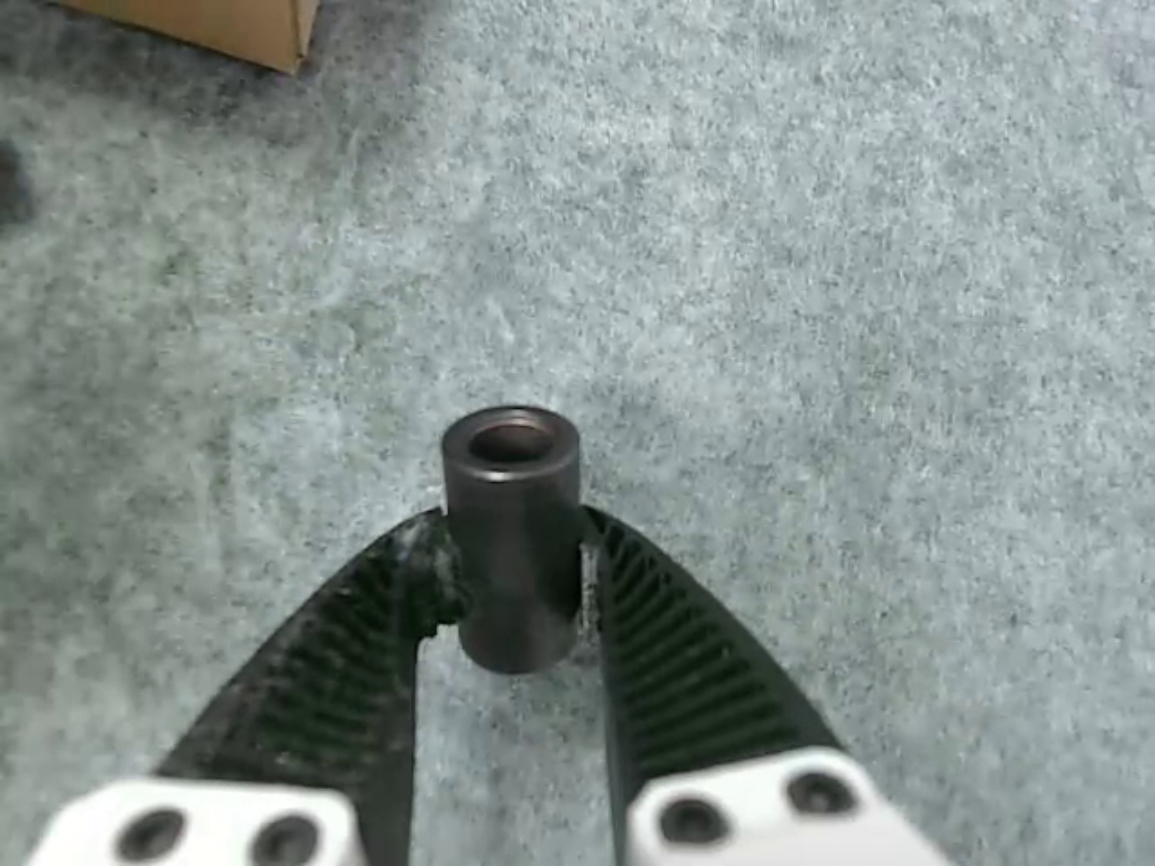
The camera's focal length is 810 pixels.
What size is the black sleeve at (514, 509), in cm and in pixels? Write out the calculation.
Physical span ≈ 4.2 cm
Edges: (507, 406), (527, 672)
Apparent span = √((527 - 507)² + (672 - 406)²) = 267 px
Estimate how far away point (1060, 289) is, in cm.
20.4
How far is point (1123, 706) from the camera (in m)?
0.186
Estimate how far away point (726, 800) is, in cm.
7.6
